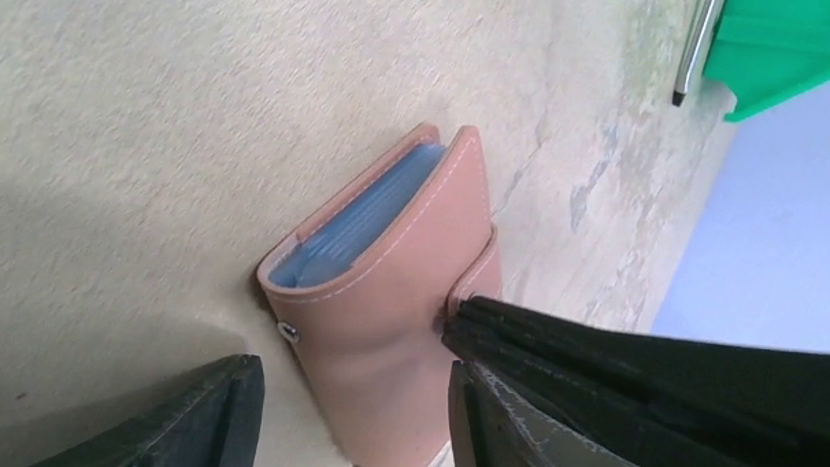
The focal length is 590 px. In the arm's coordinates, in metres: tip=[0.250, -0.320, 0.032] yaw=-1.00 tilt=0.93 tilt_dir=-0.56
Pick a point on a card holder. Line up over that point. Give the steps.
Card holder: at (365, 277)
Spot straight below the gripper: (332, 358)
Offset right in the picture ≈ 0.003 m
Offset up in the picture ≈ 0.025 m
Picture right, in the arm's axes = (cos(yaw), sin(yaw)) = (cos(-1.00), sin(-1.00)) = (0.540, -0.841)
Picture up, in the arm's axes = (-sin(yaw), cos(yaw)) = (0.841, 0.540)
Move = offset right × picture right + offset up × picture up = 0.003 × (0.540, -0.841) + 0.025 × (0.841, 0.540) = (0.023, 0.011) m
New position = tip + move = (0.250, -0.320) + (0.023, 0.011) = (0.273, -0.309) m
Distance to move = √(0.023² + 0.011²) = 0.025 m
Already lined up (within 0.02 m)? 0.025 ≥ 0.02, so no
